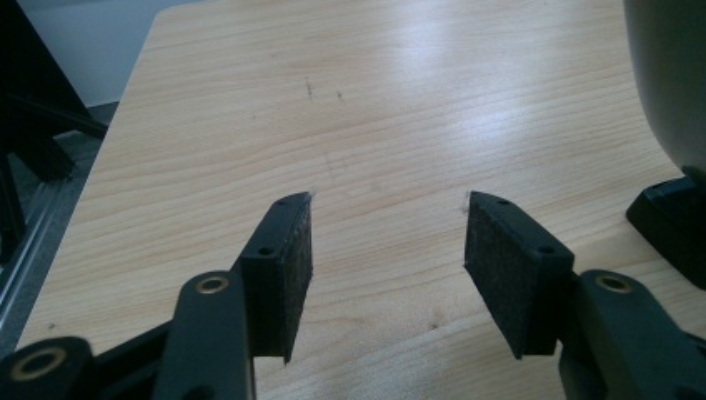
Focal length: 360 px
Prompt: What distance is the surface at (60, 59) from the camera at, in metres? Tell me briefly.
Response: The surface at (60, 59) has a depth from the camera of 1.24 metres.

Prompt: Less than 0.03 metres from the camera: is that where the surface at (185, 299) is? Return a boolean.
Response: false

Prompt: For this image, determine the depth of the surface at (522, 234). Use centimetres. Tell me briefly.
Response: The distance between the lens and the surface at (522, 234) is 8 centimetres.

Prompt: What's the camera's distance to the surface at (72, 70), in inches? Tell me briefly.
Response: The surface at (72, 70) lies at roughly 50 inches from the camera.

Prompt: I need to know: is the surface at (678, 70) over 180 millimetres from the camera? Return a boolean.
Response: false

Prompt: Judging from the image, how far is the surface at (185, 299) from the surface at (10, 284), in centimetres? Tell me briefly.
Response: From the surface at (185, 299) to the surface at (10, 284) it is 127 centimetres.

